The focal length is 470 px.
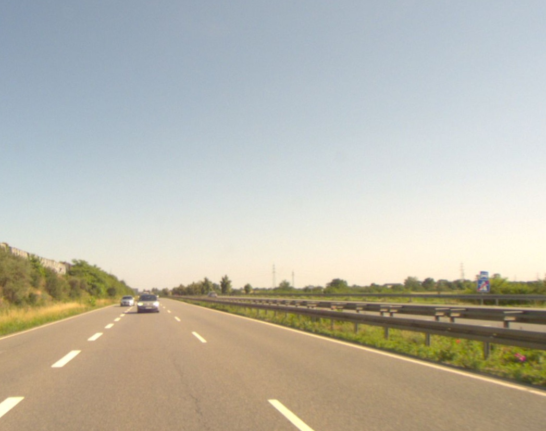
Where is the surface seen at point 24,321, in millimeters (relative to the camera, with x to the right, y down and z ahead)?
(-12932, 5341, 22116)

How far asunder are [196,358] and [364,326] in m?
7.95

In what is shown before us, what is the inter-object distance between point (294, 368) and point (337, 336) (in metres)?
6.21

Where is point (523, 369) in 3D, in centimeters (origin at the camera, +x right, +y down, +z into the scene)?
(424, 279, 945)

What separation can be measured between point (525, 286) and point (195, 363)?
34087mm

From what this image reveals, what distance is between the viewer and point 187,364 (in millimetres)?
9899

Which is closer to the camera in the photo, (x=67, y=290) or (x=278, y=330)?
(x=278, y=330)

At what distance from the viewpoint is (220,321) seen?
22.7 m

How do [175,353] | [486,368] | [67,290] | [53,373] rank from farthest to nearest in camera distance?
[67,290], [175,353], [486,368], [53,373]

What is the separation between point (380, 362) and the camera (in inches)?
405

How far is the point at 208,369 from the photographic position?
9.21m

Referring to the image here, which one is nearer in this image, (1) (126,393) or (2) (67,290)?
(1) (126,393)

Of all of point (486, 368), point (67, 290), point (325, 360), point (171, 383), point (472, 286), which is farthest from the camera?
point (67, 290)

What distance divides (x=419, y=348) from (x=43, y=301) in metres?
38.6

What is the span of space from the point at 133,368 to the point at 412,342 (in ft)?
23.0

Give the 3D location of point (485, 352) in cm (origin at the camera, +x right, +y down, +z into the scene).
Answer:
(431, 299, 1122)

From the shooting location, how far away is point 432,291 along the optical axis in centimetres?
4043

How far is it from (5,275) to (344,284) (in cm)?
4584

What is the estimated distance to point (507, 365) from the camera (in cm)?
989

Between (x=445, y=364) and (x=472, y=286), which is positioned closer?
(x=445, y=364)

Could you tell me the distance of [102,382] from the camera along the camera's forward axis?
26.4 feet

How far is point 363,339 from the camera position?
14.3 metres

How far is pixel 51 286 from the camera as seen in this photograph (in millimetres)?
48441
